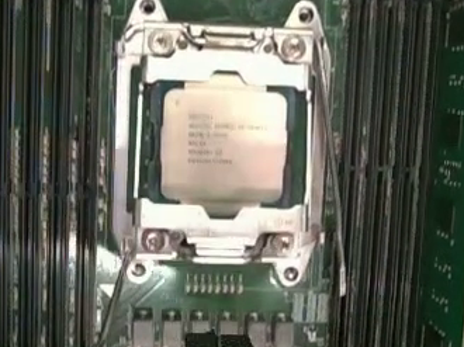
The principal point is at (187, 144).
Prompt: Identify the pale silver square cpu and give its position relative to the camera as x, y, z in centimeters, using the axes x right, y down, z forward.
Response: (1.3, 0.0, 19.6)

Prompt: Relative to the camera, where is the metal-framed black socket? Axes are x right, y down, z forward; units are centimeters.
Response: (-1.9, 0.3, 19.9)

